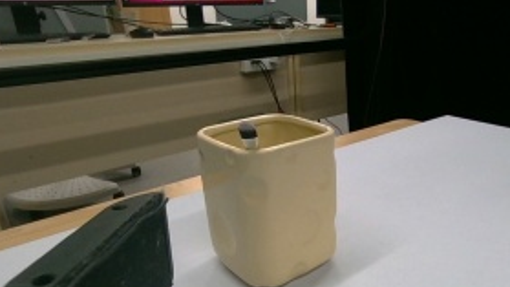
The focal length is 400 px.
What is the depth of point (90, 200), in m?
1.746
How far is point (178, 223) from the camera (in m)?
0.397
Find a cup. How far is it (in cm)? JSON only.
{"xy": [269, 201], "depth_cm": 26.0}
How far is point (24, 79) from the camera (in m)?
0.925
